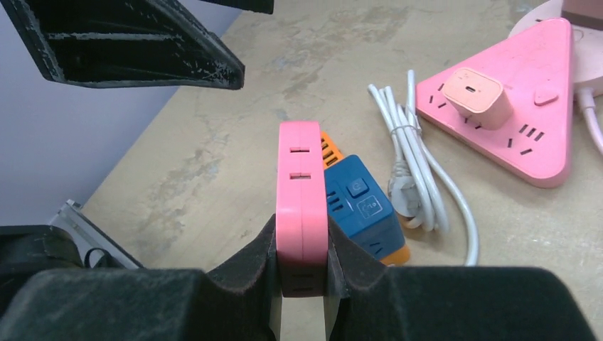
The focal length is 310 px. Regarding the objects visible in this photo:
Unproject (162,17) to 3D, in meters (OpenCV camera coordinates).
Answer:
(-0.060, -0.065, 0.127)

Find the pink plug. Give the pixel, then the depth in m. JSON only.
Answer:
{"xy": [302, 185], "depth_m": 0.105}

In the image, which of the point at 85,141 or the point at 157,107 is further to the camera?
the point at 157,107

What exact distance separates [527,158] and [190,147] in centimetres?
42.5

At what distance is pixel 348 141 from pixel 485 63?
15.2 cm

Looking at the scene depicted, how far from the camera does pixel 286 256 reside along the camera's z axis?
0.097 m

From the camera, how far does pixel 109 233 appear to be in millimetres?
445

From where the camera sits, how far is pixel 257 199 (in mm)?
365

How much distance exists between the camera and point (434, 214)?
24.0 cm

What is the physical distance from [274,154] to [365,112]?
0.408 ft

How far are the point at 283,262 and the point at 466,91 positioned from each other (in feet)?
0.687

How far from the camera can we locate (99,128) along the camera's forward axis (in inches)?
20.92

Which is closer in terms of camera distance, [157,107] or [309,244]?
[309,244]

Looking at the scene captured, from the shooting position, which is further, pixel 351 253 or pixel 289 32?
pixel 289 32

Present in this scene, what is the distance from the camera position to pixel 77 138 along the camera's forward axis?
20.12 inches

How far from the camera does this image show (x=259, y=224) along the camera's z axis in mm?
345

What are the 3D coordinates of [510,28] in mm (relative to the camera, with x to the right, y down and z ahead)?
(231, -166, 347)

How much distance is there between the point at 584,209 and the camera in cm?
22.8
